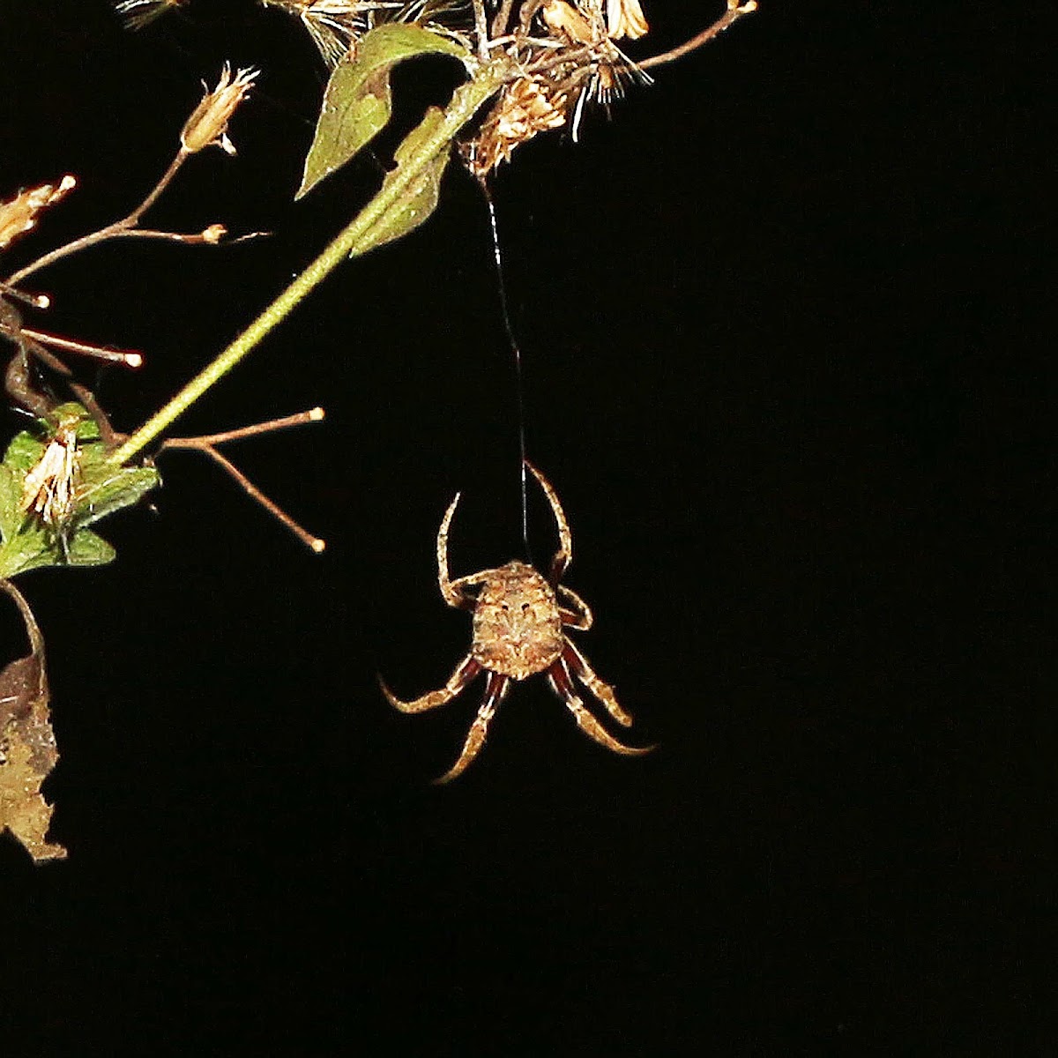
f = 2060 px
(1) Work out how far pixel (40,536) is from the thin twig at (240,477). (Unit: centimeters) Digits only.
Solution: 1.8
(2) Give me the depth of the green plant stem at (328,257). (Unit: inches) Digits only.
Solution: 6.5
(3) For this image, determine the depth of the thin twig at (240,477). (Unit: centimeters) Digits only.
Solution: 17.1
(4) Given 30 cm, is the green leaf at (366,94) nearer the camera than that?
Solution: yes
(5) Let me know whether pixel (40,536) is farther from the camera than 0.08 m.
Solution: yes
